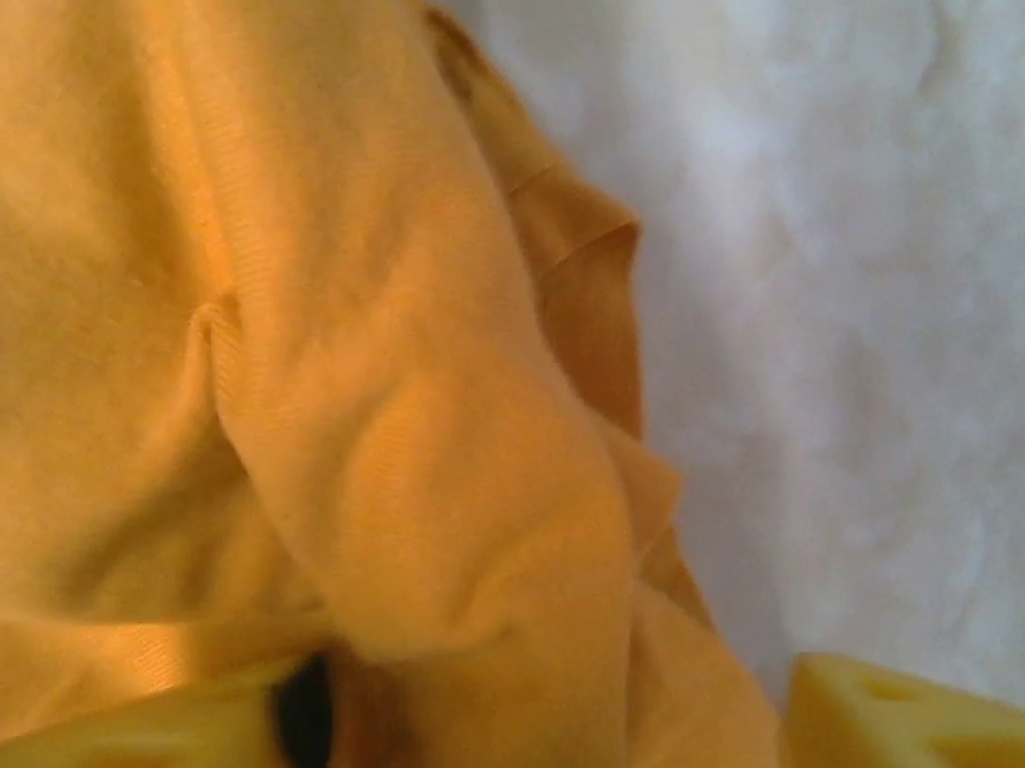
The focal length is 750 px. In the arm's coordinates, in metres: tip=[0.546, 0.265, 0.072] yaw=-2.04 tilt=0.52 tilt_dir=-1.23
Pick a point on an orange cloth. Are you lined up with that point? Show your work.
Orange cloth: pixel (293, 348)
Spot straight below the gripper: (555, 687)
Offset right in the image ≈ -0.029 m
Offset up in the image ≈ 0.042 m
Image right, in the arm's axes = (cos(yaw), sin(yaw)) = (cos(-2.04), sin(-2.04)) = (-0.452, -0.892)
Image up, in the arm's axes = (-sin(yaw), cos(yaw)) = (0.892, -0.452)
Move = offset right · image right + offset up · image up = -0.029 · (-0.452, -0.892) + 0.042 · (0.892, -0.452) = (0.051, 0.007) m
Target = tip + move = (0.546, 0.265) + (0.051, 0.007) = (0.597, 0.272) m
Distance to move = √(0.051² + 0.007²) = 0.051 m
Lined up (within 0.02 m)? 0.051 ≥ 0.02, so no
